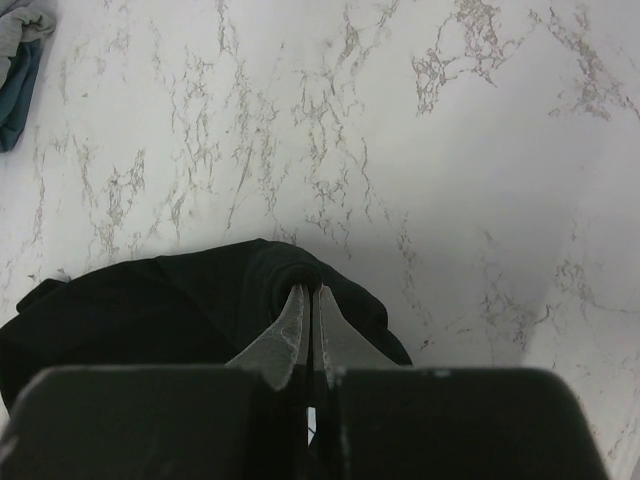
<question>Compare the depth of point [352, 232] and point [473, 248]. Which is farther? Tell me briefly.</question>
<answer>Of the two, point [352, 232] and point [473, 248], the farther is point [352, 232].</answer>
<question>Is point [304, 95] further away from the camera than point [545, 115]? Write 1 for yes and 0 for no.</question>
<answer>1</answer>
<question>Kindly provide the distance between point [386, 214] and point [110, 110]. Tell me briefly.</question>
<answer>Point [386, 214] and point [110, 110] sit about 38.0 cm from each other.</answer>
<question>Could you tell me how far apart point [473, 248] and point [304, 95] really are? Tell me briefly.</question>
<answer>As the crow flies, point [473, 248] to point [304, 95] is 19.5 cm.</answer>
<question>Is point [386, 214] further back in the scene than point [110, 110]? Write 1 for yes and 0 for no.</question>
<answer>0</answer>
